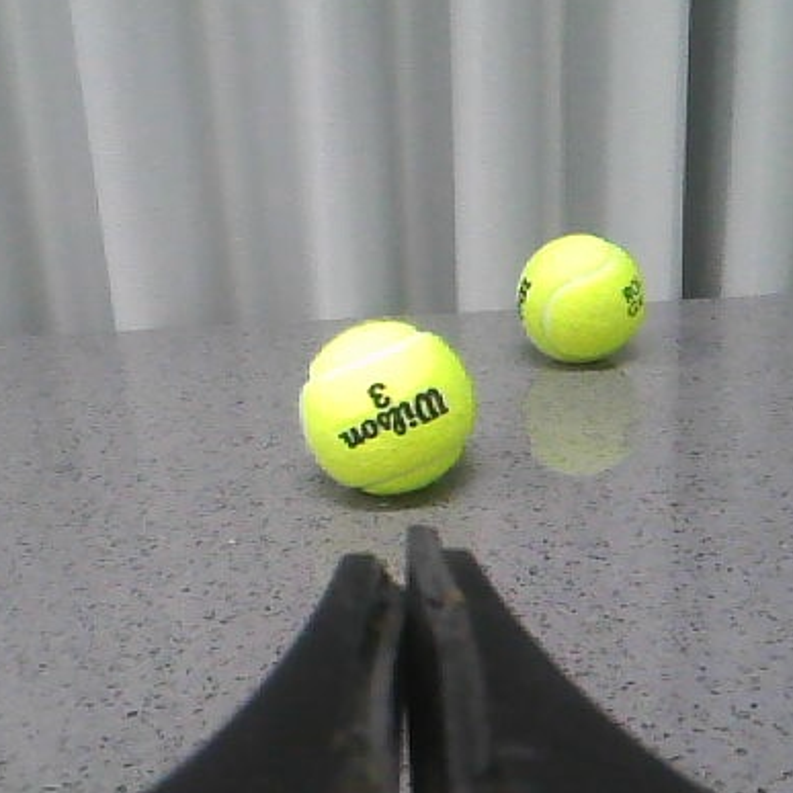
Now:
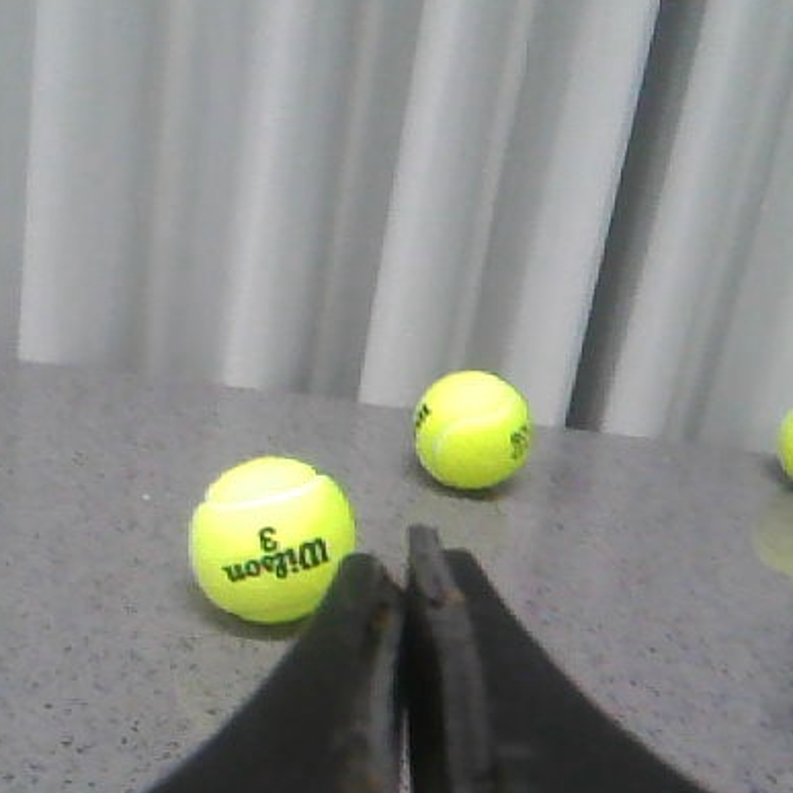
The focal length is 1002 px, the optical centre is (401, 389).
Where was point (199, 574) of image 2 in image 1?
[317, 451]
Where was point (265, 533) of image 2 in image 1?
[375, 390]
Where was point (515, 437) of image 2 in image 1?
[627, 292]
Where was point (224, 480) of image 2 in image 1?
[325, 352]
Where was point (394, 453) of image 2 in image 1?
[503, 346]
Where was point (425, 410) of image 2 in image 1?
[526, 284]
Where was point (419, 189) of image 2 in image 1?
[480, 73]
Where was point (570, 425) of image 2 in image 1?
[687, 294]
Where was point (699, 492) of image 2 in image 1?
out of view
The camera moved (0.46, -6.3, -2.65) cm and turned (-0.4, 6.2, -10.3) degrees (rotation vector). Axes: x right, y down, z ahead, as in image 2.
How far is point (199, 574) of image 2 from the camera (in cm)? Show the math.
Match in image 1: (317, 451)
Lens distortion: small
With the camera's turn undone = (317, 451) rotated by (0.4, -6.2, 10.3) degrees = (198, 419)
Parallax in y = 419 - 574 = -155 px
Pixels from centre = 419 - 389 = 30 px
Depth = (focal length × move down - pixels from centre × move ahead) / parallax = (1002 × (-6.3) - 30 × (-2.65)) / (-155) = (-6312.6 - (-79.5)) / (-155) = -6233.1 / (-155) = 40.2 cm
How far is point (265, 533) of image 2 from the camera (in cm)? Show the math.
Match in image 1: (375, 390)
Lens distortion: small
With the camera's turn undone = (375, 390) rotated by (0.4, -6.2, 10.3) degrees = (267, 369)
Parallax in y = 369 - 533 = -164 px
Pixels from centre = 369 - 389 = -20 px
Depth = (focal length × move down - pixels from centre × move ahead) / parallax = (1002 × (-6.3) - (-20) × (-2.65)) / (-164) = (-6312.6 - 53) / (-164) = -6365.6 / (-164) = 38.8 cm
